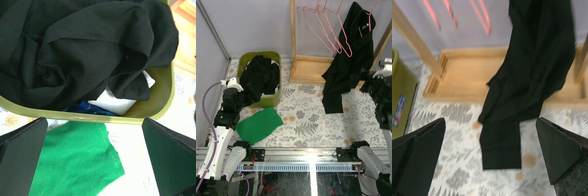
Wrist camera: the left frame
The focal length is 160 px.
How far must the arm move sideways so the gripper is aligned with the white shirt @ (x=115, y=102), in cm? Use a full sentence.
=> Centering the tool tip on the white shirt @ (x=115, y=102) calls for a sideways translation of 3.2cm to the right.
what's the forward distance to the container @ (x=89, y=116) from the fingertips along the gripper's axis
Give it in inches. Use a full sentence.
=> Ignoring sideways offset, the container @ (x=89, y=116) is ahead of the fingertips along the tool axis by 0.9in.
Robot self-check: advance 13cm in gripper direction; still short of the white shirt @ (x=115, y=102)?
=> No
